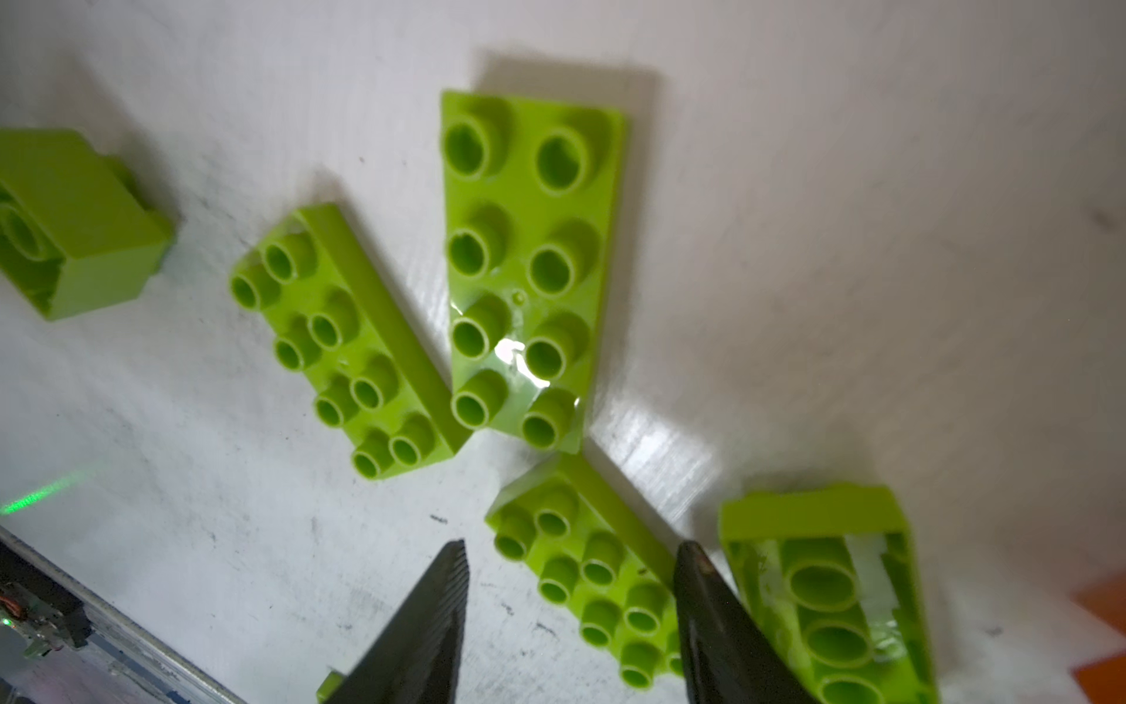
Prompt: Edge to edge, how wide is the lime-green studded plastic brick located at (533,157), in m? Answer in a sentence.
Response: From the image, the width of the lime-green studded plastic brick located at (533,157) is estimated at 0.030 m.

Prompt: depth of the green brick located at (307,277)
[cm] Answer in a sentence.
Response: From the lens, the green brick located at (307,277) is about 8.7 cm away.

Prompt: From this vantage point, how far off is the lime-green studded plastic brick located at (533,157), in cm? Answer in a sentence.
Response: From where the picture was taken, the lime-green studded plastic brick located at (533,157) is about 6.3 cm away.

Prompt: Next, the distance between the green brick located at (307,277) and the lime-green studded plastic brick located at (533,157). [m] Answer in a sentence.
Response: The distance from the green brick located at (307,277) to the lime-green studded plastic brick located at (533,157) is 0.059 m.

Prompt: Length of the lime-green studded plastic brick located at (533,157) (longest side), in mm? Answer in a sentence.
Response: End to end, the lime-green studded plastic brick located at (533,157) spans about 62 mm.

